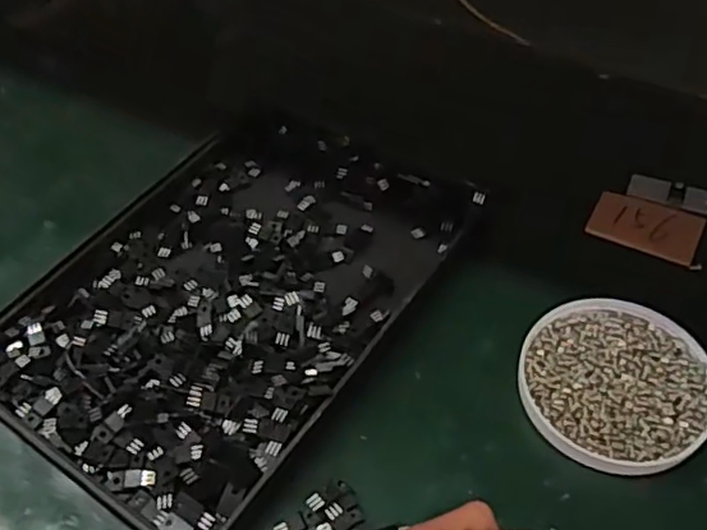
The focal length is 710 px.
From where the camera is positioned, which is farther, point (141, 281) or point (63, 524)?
point (141, 281)

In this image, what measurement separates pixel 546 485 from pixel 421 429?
6.8 cm

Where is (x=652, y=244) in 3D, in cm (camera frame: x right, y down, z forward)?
(18.8, -1.3, 45.3)

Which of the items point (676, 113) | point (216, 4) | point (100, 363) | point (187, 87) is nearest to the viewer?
point (100, 363)

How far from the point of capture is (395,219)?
18.48 inches

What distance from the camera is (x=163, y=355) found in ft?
1.262

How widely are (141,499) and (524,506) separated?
0.616 feet

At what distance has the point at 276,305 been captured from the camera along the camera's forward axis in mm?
422

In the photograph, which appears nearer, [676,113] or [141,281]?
[141,281]

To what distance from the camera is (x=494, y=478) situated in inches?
14.15

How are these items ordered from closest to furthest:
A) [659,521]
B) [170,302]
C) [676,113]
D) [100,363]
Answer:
[659,521] < [100,363] < [170,302] < [676,113]

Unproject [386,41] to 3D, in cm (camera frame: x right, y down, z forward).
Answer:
(3.4, -23.1, 74.3)

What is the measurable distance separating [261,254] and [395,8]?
402mm

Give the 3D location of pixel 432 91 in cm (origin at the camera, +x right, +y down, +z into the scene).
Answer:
(8.4, -18.6, 76.9)

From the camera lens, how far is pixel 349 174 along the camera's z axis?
491 mm

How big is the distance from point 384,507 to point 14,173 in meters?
0.372

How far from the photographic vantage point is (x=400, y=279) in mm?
442

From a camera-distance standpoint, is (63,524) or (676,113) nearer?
(63,524)

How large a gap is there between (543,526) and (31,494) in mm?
260

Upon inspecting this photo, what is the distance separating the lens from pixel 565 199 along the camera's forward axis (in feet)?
1.812

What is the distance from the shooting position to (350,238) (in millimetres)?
462

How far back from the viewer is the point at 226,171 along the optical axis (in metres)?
0.503

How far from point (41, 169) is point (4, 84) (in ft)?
0.365
